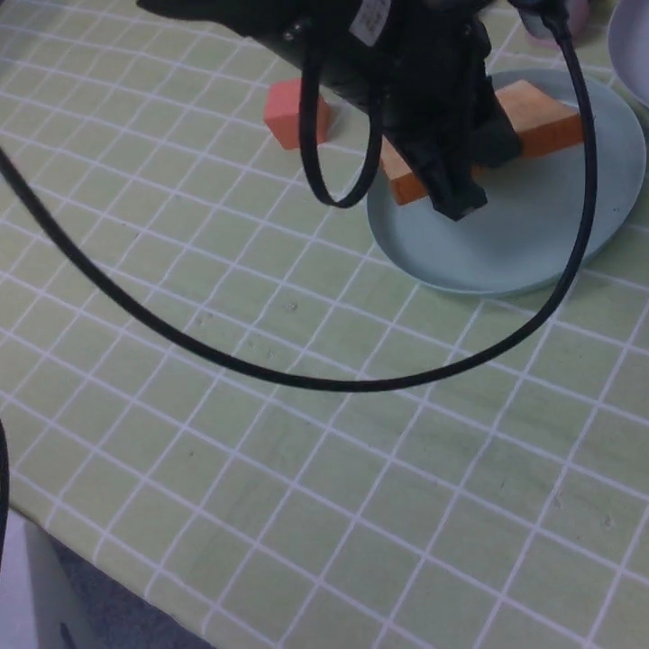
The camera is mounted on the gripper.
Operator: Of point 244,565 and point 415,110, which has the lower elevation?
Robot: Point 244,565
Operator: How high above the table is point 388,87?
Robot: 17.9 cm
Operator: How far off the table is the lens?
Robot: 42.4 cm
